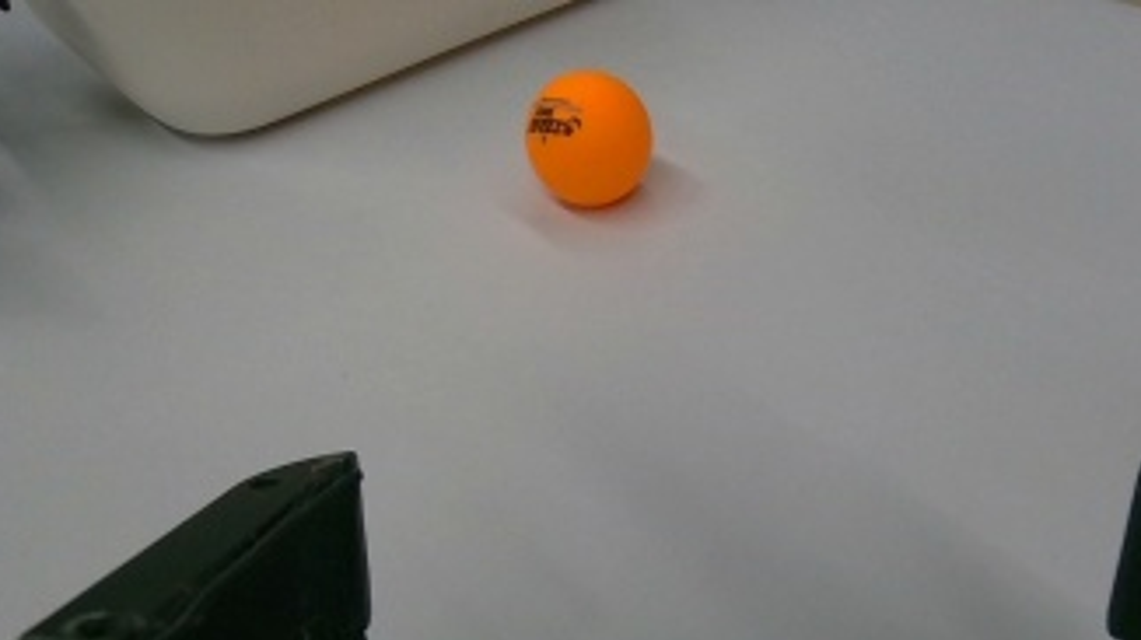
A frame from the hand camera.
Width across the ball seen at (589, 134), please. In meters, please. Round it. 0.04 m
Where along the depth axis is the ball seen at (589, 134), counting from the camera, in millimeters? 223 mm
